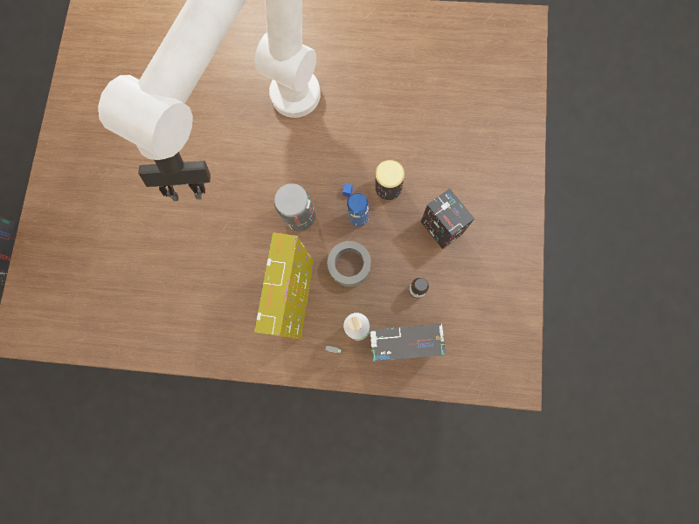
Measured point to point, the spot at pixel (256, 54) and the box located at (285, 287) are 0.61 m apart.
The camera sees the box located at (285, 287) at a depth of 0.97 m.
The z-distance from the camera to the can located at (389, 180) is 1.18 m.
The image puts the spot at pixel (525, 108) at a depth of 1.32 m.
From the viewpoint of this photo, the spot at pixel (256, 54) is 1.16 m away.
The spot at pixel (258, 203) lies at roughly 1.30 m from the camera.
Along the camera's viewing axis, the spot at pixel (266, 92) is 1.37 m out.
